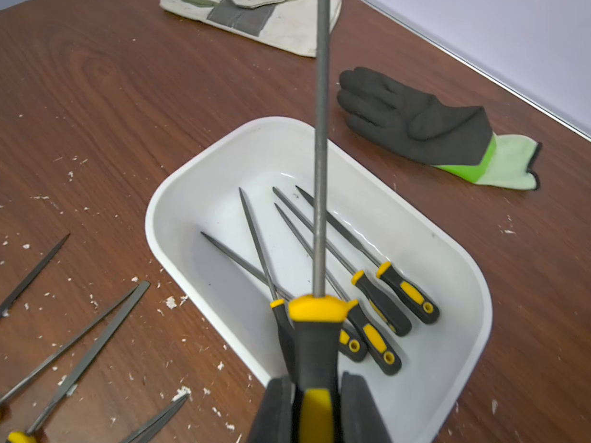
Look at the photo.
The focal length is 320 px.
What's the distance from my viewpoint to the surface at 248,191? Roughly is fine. The camera is 33 cm from the surface at 248,191.
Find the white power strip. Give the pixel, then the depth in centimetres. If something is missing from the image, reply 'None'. None
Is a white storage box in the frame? Yes
